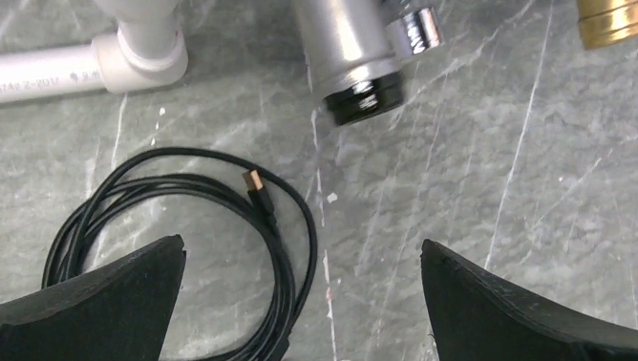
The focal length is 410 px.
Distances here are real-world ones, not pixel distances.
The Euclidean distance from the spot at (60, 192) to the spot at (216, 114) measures 108 mm.
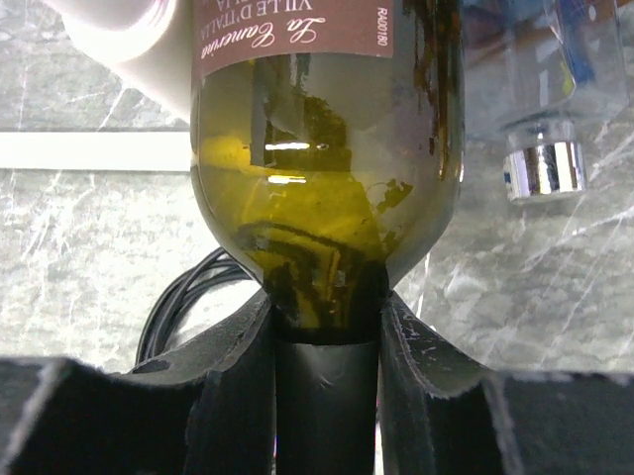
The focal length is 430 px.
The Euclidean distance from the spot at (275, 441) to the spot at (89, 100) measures 305 mm.
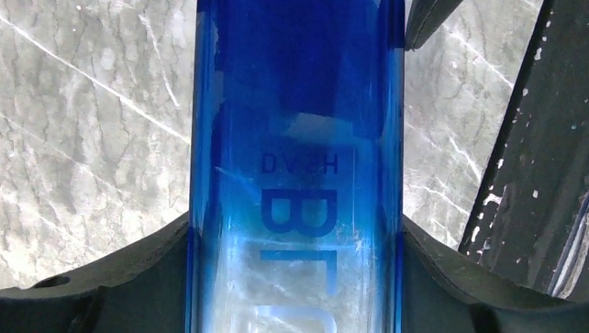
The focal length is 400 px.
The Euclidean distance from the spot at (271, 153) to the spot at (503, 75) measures 163 mm.
